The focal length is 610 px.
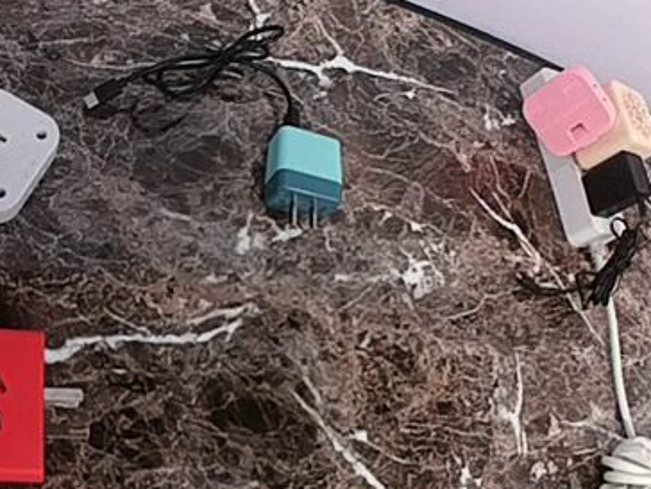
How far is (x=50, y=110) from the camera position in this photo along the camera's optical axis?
0.316 m

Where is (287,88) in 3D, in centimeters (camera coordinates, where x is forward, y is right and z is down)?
(38.7, -2.4, -10.0)

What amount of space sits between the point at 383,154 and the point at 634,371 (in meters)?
0.284

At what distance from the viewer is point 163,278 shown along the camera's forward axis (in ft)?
1.030

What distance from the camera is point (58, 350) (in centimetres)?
27.4

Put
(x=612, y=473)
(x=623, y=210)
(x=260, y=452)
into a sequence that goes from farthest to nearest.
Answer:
(x=623, y=210)
(x=612, y=473)
(x=260, y=452)

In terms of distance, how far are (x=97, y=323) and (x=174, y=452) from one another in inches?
2.93

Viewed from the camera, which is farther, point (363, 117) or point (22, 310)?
point (363, 117)

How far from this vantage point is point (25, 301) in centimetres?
27.5

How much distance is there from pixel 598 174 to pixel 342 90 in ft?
0.704

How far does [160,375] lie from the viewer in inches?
11.58

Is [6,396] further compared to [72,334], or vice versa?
[72,334]

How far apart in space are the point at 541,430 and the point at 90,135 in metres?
0.348

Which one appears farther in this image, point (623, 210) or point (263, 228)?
point (623, 210)

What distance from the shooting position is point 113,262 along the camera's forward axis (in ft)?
0.997

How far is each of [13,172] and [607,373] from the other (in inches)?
17.46

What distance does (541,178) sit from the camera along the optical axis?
1.628 ft

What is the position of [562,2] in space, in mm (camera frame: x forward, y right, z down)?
(531, 230, -230)

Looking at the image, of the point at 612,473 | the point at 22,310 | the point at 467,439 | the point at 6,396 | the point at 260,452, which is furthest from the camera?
the point at 612,473

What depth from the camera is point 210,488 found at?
28.4cm

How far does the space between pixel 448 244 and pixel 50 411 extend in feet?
0.901

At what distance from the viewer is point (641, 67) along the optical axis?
616 mm

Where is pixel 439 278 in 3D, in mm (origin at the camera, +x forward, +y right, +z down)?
(402, 75, 22)
